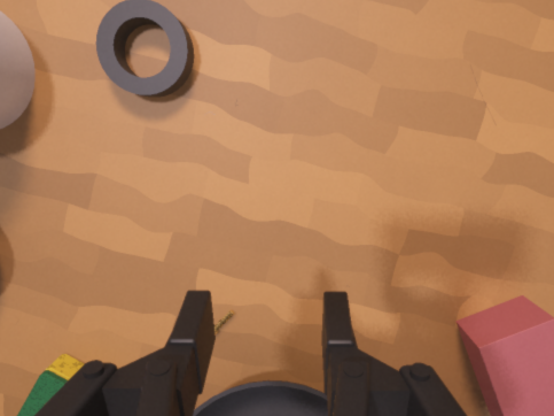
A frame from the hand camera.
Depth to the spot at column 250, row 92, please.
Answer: It's 305 millimetres away.
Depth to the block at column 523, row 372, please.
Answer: It's 279 millimetres away.
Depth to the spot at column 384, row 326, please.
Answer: It's 324 millimetres away.
